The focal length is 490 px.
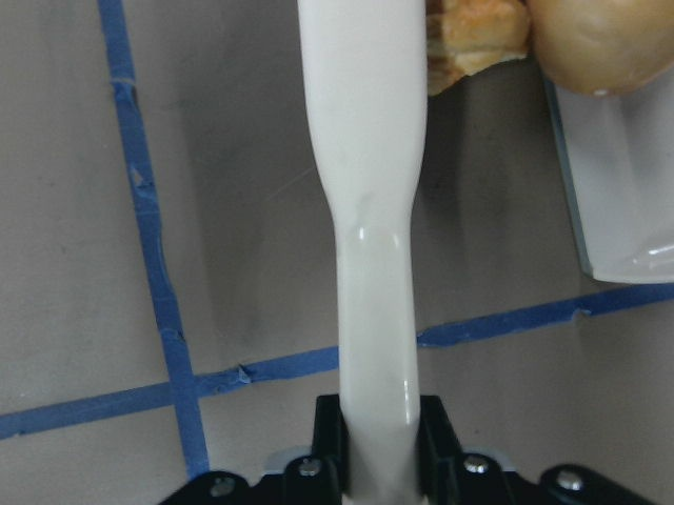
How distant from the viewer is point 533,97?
0.719 ft

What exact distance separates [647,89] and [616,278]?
0.087 m

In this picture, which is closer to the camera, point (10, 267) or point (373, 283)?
point (373, 283)

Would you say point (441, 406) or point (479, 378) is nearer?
point (441, 406)

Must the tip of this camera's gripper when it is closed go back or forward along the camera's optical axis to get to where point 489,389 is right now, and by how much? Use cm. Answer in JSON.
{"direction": "forward", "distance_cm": 5.7}

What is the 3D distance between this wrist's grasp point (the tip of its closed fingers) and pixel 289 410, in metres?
0.063

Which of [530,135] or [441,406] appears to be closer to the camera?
[441,406]

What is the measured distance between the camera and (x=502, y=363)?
0.715ft

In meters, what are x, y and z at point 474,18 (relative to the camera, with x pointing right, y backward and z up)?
(0.048, -0.173, 0.084)

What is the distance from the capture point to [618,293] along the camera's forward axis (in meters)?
0.222

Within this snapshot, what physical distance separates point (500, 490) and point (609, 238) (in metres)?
0.156

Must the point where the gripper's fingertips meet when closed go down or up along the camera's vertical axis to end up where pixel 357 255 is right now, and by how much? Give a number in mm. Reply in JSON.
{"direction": "up", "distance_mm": 57}

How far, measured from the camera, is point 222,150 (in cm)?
20.9

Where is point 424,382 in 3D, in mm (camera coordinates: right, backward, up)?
(38, -216, -57)

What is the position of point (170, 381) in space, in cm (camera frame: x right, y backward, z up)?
(-7.2, -20.8, -5.4)

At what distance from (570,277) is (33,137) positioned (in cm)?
24.1

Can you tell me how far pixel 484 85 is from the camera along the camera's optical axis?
0.714 feet

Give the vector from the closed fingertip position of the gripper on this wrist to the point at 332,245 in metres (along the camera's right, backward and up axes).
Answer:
(-0.016, -0.052, 0.061)

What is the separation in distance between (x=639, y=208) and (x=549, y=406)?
99 mm

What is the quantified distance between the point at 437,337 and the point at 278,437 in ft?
0.268

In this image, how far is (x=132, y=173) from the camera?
20.7cm

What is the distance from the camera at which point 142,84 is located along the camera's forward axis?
0.680ft

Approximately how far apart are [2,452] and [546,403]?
235mm

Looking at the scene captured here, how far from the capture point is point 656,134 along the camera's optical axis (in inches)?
8.76

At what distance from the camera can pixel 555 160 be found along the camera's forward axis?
0.220 metres
